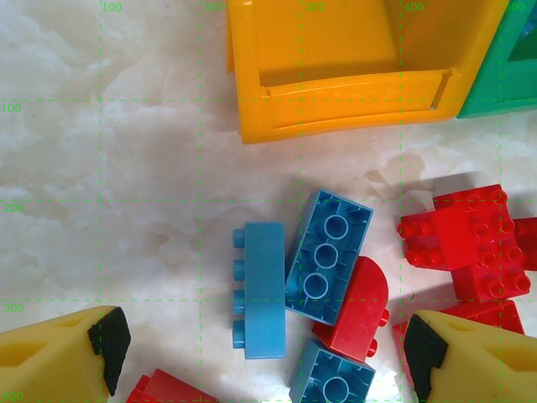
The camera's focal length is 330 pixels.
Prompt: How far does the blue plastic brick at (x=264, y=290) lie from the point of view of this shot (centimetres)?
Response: 15.4 cm

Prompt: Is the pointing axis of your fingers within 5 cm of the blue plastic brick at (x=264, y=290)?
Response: Yes

